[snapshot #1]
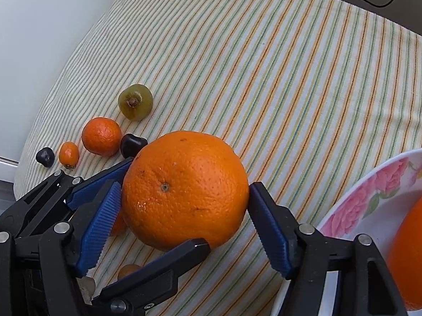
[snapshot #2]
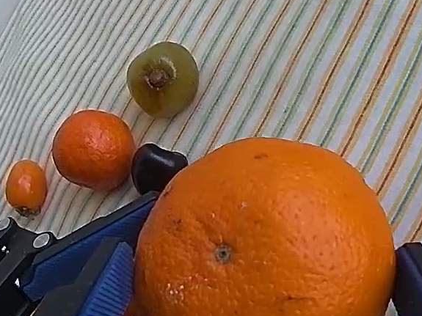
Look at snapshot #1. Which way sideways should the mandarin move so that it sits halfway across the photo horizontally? Right
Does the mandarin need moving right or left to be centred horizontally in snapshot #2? Right
